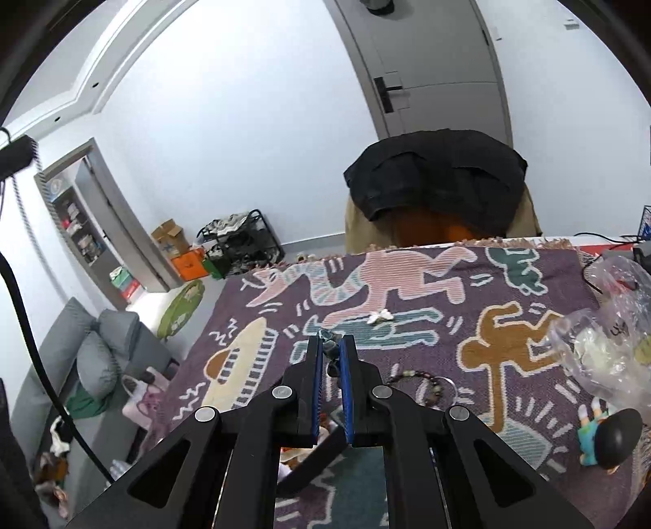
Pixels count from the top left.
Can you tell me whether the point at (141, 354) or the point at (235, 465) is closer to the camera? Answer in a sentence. In the depth comparison of the point at (141, 354) and the point at (235, 465), the closer one is the point at (235, 465).
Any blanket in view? yes
